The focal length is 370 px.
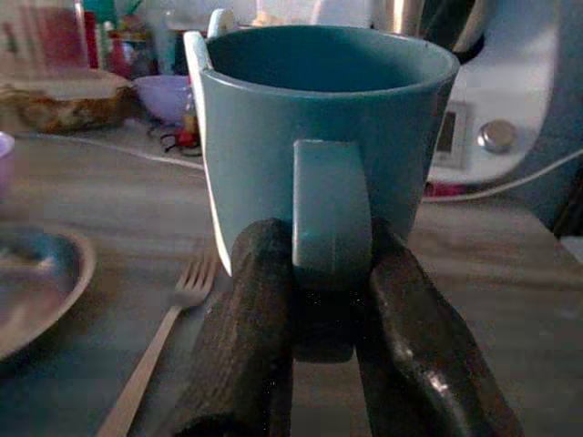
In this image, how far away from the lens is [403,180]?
99mm

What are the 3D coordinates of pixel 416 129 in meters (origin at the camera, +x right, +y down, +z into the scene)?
(0.031, -0.021, 0.091)

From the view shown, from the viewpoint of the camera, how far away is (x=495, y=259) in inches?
13.04

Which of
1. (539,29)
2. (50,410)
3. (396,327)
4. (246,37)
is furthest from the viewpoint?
(539,29)

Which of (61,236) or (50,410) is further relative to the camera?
(61,236)

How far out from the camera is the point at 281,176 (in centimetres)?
8.2

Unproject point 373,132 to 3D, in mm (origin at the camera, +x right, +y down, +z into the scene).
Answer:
(18, -18, 81)

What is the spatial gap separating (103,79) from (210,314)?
0.580 m

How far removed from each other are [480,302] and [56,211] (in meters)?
0.373

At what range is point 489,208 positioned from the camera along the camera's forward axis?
1.411 feet

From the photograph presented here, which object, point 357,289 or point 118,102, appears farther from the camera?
point 118,102

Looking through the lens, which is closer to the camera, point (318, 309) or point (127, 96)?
point (318, 309)

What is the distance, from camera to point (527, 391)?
0.665 ft

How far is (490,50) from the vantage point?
0.415 meters

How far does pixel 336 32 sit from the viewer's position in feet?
0.504

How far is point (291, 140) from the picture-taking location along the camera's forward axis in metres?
0.080

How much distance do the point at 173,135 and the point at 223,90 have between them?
0.505 meters

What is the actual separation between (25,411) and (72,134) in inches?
17.78

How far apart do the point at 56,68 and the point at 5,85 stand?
0.232 feet

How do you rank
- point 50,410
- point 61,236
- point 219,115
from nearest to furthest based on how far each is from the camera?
point 219,115
point 50,410
point 61,236

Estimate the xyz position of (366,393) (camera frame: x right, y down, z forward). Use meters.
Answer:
(0.015, 0.035, 0.072)

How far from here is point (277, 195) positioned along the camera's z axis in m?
0.085

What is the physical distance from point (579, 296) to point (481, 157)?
16.8 cm
